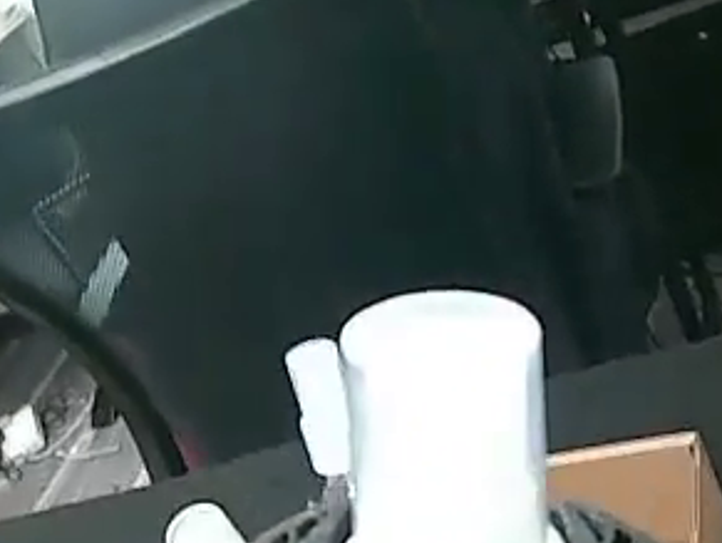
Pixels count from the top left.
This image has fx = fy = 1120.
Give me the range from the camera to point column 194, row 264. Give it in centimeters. Somewhere near 79.9 centimeters.
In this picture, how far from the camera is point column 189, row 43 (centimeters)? Somewhere near 70.1 centimeters.
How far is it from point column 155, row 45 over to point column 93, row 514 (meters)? Straight line: 0.281 meters.
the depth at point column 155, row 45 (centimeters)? Its depth is about 70.5 centimeters.
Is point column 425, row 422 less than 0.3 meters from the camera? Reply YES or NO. YES
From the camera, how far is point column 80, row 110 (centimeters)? Depth: 73.7 centimeters.
